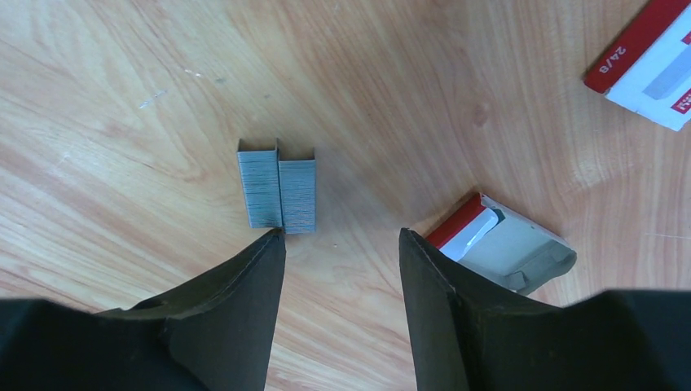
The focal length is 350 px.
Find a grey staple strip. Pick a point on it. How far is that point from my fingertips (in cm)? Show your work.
Where the fingertips would meet: at (327, 236), depth ≈ 14.9 cm
Grey staple strip: at (296, 170), depth ≈ 12.2 cm
Ahead = object depth - fingertip depth = 12.2 - 14.9 = -2.7 cm
Right of the fingertips ≈ -1.0 cm
Down from the fingertips ≈ -2.6 cm
Distance = sqrt(ahead^2 + right^2 + down^2) = sqrt((-2.7)^2 + (-1.0)^2 + (-2.6)^2) = 3.9 cm
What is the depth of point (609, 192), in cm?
15.9
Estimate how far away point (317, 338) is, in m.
0.220
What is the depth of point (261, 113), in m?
0.111
